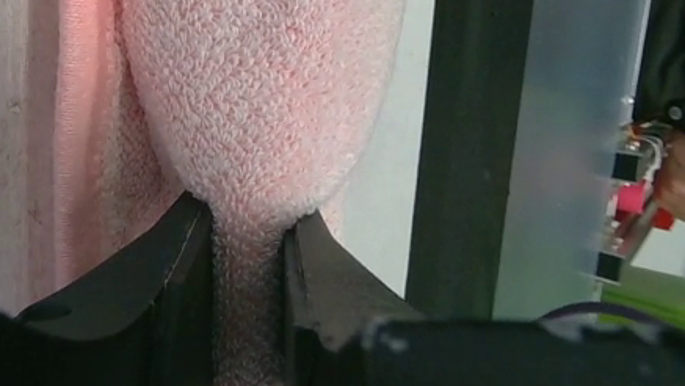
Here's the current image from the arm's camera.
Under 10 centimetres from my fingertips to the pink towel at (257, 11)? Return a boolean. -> true
